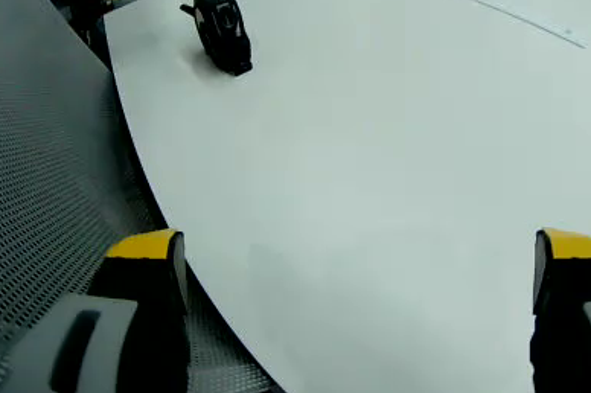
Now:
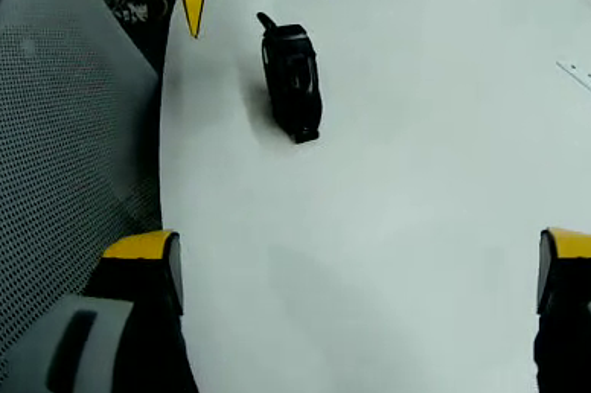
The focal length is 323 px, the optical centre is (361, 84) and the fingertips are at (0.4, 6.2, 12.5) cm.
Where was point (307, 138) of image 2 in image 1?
[244, 71]
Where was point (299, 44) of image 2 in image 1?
out of view
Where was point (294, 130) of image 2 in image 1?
[232, 68]
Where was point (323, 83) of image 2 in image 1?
[247, 36]
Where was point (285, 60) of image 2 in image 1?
[214, 10]
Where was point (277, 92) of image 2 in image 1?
[211, 37]
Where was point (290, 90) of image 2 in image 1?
[222, 31]
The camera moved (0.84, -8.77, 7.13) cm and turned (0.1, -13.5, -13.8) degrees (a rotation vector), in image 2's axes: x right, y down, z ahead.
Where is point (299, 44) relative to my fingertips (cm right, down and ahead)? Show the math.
In image 1: out of view, so can't triangulate
Depth ≈ 28.9 cm
Right of the camera = (x − centre x) × depth ÷ focal length = (299 − 361) × 28.9 ÷ 323 = -5.5 cm
Down from the camera = (y − centre y) × depth ÷ focal length = (44 − 84) × 28.9 ÷ 323 = -3.6 cm
From the fingertips = (right, down, depth) − fingertips = (-5.5, -3.6, 28.9) − (0.4, 6.2, 12.5) = (-5.9, -9.8, 16.4) cm
Between the fingers? no
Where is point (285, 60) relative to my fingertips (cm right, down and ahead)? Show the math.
In image 1: (214, 10)
Lens distortion: too large to triangulate
Depth ≈ 28.3 cm
Right of the camera ≈ -6.8 cm
Down from the camera ≈ -2.2 cm
From the fingertips = (right, down, depth) − fingertips = (-6.8, -2.2, 28.3) − (0.4, 6.2, 12.5) = (-7.2, -8.4, 15.8) cm
Between the fingers? no
